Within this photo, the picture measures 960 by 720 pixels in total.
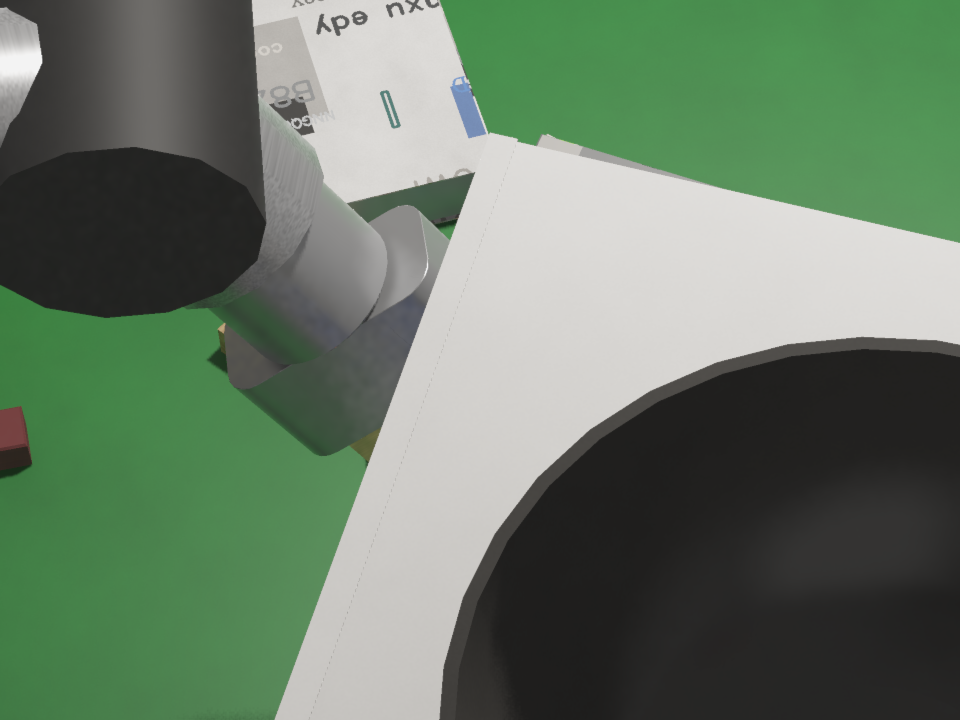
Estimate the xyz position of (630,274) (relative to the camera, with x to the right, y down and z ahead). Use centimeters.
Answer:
(3.5, -2.0, 68.1)

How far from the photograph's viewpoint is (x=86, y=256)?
1.003 metres

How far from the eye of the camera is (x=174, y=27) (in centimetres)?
98.9

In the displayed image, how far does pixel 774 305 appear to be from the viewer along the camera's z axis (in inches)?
26.62

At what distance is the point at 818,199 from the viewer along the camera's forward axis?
1.412 metres

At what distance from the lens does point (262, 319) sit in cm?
106.3

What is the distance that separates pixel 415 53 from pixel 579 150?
8.95 inches

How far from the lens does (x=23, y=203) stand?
974mm

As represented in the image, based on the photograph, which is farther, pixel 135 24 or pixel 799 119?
pixel 799 119

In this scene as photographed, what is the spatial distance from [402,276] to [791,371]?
0.490 m

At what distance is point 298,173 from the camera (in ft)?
3.415

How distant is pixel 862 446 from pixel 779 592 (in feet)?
0.118

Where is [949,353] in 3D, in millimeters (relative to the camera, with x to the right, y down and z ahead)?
(95, -1, 598)

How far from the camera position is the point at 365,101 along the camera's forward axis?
4.607 feet

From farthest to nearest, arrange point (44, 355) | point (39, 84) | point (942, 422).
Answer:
point (44, 355), point (39, 84), point (942, 422)

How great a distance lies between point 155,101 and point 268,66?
452 millimetres

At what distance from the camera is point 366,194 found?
4.510 ft

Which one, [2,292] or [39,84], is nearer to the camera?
[39,84]

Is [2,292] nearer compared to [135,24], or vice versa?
[135,24]

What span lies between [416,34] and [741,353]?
0.778 m

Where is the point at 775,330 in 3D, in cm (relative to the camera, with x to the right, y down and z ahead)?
(6.7, -0.7, 67.2)

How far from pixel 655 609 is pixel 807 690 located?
0.123 ft

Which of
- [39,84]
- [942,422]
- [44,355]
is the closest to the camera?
[942,422]
